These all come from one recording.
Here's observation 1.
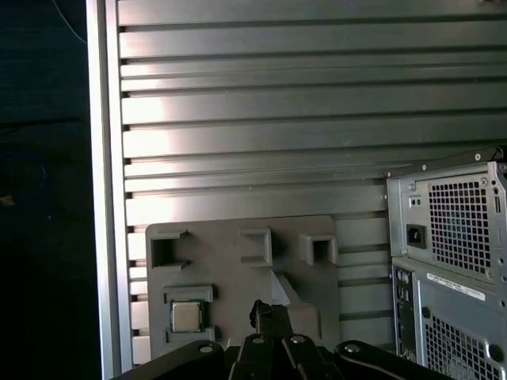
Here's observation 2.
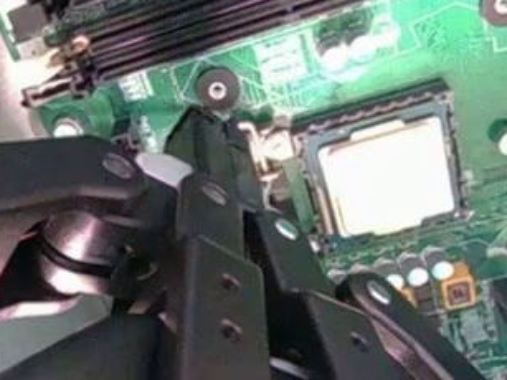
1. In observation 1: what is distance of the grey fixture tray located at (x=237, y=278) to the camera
36.1 cm
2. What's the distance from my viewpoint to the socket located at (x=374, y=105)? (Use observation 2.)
18.4 cm
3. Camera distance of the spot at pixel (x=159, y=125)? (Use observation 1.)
37.1 cm
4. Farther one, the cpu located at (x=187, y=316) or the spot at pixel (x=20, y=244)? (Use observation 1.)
the spot at pixel (x=20, y=244)
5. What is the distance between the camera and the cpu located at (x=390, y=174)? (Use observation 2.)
18.9 cm
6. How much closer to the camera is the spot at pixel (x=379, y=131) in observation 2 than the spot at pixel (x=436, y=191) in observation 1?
11.4 cm
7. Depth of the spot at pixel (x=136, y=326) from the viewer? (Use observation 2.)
8.4 cm
